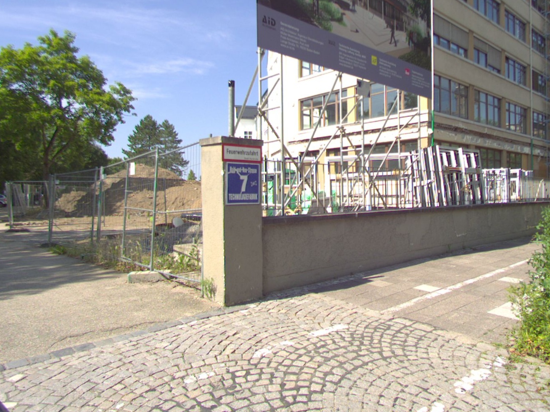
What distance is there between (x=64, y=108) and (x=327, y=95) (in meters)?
26.9

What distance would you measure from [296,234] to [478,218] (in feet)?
19.0

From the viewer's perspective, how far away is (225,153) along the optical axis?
490 cm

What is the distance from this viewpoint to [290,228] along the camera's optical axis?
575 cm

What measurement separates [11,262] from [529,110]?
1589 inches

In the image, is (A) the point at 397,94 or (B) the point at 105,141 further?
(B) the point at 105,141

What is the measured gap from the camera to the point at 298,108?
33821 millimetres

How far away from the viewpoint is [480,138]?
29.9 meters

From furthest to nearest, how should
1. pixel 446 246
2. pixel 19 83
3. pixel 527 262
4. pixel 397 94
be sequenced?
pixel 19 83 > pixel 397 94 > pixel 446 246 > pixel 527 262

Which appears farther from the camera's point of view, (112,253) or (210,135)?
(112,253)

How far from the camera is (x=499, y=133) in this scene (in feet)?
103

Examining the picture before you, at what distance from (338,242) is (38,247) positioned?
9535 millimetres

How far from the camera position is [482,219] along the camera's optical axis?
31.4 feet

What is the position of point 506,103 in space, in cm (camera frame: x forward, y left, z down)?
(3269, -1909, -825)

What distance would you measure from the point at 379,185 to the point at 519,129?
1440 inches

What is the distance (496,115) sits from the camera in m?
32.5

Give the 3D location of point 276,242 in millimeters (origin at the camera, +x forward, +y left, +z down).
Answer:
(5591, -40, 461)

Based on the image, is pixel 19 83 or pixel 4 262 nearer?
pixel 4 262

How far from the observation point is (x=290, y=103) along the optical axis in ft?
113

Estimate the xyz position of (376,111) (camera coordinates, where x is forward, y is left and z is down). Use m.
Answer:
(38.00, -9.55, -8.53)

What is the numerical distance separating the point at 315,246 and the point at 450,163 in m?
7.49

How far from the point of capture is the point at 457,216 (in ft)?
28.8

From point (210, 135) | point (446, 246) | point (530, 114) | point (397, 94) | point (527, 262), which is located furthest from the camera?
point (530, 114)
